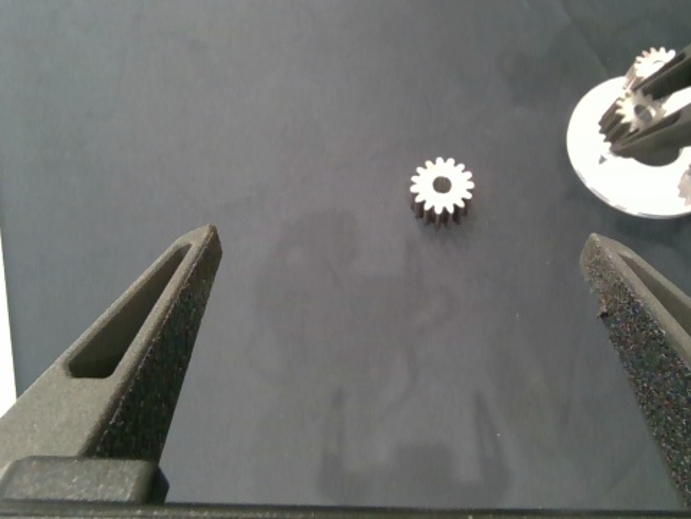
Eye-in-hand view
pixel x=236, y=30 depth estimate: 0.487m
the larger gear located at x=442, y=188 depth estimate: 0.394m
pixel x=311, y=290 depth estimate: 0.387m
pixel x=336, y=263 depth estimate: 0.393m
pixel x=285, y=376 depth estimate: 0.366m
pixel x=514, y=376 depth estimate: 0.349m
